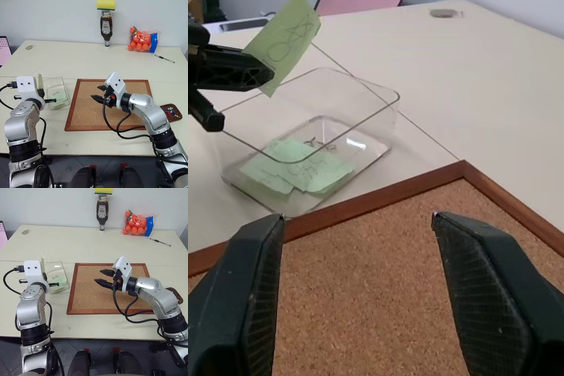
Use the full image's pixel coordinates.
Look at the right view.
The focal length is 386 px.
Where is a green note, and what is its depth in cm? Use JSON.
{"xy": [284, 43], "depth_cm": 29.6}
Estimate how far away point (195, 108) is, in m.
0.25
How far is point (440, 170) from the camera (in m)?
0.32
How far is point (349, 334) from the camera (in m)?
0.21
